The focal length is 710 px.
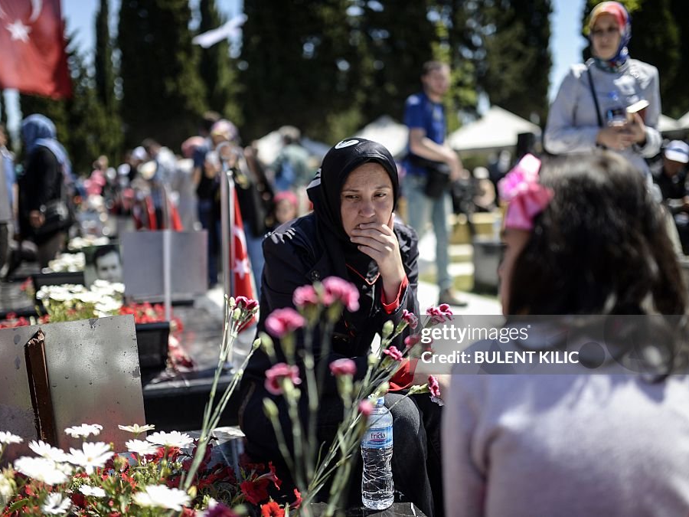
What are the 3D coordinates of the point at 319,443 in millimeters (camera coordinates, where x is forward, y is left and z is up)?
(2456, 86, -640)

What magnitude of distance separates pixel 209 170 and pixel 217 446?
5591 mm

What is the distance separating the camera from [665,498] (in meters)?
1.21

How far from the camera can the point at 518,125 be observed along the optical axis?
1887 centimetres

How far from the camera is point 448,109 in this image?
2610 cm

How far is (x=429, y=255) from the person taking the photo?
10.2 metres

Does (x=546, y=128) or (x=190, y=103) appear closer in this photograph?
(x=546, y=128)

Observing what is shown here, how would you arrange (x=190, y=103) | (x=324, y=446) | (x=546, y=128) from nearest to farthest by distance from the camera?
(x=324, y=446) < (x=546, y=128) < (x=190, y=103)

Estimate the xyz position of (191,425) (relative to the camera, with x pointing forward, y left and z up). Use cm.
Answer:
(349, 75, -82)

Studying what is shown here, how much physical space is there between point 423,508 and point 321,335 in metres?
0.66

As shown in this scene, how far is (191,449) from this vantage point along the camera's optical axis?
2.61 meters

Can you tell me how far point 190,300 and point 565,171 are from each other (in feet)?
17.4

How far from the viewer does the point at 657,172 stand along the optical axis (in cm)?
482

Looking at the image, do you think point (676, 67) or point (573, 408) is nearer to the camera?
point (573, 408)

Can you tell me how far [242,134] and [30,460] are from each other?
131ft

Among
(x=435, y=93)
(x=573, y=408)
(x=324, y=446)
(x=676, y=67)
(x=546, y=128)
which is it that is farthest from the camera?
(x=676, y=67)

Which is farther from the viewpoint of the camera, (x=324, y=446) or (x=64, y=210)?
(x=64, y=210)

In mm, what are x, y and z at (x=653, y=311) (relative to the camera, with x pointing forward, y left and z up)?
(1264, -547, -94)

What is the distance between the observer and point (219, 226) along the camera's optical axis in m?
7.43

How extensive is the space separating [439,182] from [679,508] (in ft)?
17.3

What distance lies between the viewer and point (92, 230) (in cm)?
1432

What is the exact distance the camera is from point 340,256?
2608 millimetres

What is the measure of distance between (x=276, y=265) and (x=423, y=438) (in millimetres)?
797
